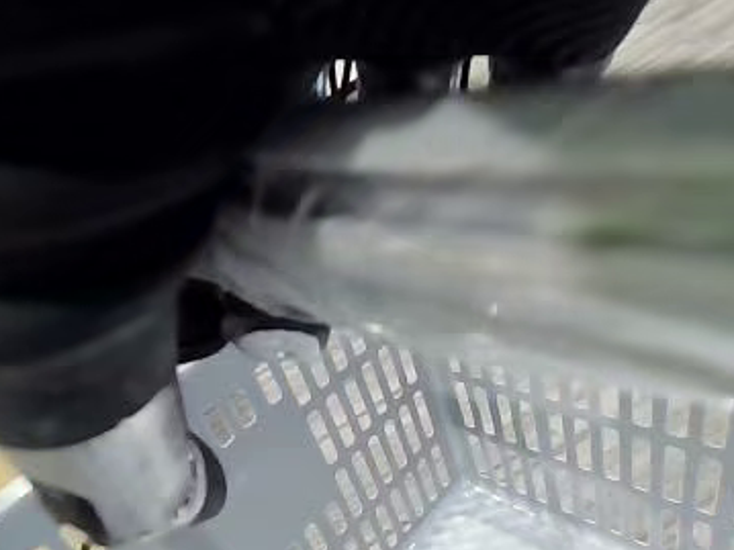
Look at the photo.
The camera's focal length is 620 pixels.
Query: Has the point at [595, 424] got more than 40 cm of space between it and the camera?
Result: no
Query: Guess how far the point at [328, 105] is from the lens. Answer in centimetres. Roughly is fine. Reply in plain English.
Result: The camera is separated from the point at [328, 105] by 8 cm.
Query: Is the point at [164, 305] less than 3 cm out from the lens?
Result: no
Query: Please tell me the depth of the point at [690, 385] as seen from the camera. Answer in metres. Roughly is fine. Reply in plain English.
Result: Measured from the camera, the point at [690, 385] is 0.07 m away.
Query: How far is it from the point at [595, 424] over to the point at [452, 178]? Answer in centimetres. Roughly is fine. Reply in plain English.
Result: The vector from the point at [595, 424] to the point at [452, 178] has a length of 24 cm.
